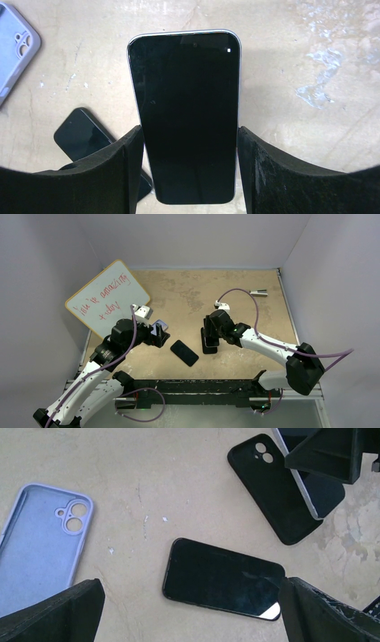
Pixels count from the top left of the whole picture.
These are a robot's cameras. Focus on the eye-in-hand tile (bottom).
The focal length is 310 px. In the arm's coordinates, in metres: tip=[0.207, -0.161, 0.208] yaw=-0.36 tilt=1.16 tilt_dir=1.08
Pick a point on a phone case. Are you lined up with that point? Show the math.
Phone case: at (33, 551)
Going straight down, the gripper lands at: (147, 609)
Offset right in the picture ~ -0.118 m
Offset up in the picture ~ 0.054 m
Picture right, in the arm's axes = (cos(yaw), sin(yaw)) = (cos(-0.36), sin(-0.36)) = (0.936, -0.352)
Picture up, in the arm's axes = (-sin(yaw), cos(yaw)) = (0.352, 0.936)
Move = offset right * picture right + offset up * picture up = -0.118 * (0.936, -0.352) + 0.054 * (0.352, 0.936) = (-0.091, 0.092) m
New position = tip + move = (0.207, -0.161) + (-0.091, 0.092) = (0.116, -0.069) m
Distance to move = sqrt((-0.091)**2 + 0.092**2) = 0.129 m
Lined up (within 0.02 m)? 0.129 >= 0.02, so no
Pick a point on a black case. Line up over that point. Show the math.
Black case: at (265, 487)
Going straight down, the gripper lands at: (147, 609)
Offset right in the picture ~ 0.145 m
Offset up in the picture ~ 0.163 m
Picture right, in the arm's axes = (cos(yaw), sin(yaw)) = (cos(-0.36), sin(-0.36)) = (0.936, -0.352)
Picture up, in the arm's axes = (-sin(yaw), cos(yaw)) = (0.352, 0.936)
Move = offset right * picture right + offset up * picture up = 0.145 * (0.936, -0.352) + 0.163 * (0.352, 0.936) = (0.193, 0.102) m
New position = tip + move = (0.207, -0.161) + (0.193, 0.102) = (0.400, -0.059) m
Distance to move = sqrt(0.193**2 + 0.102**2) = 0.218 m
Already lined up (within 0.02 m)? 0.218 >= 0.02, so no
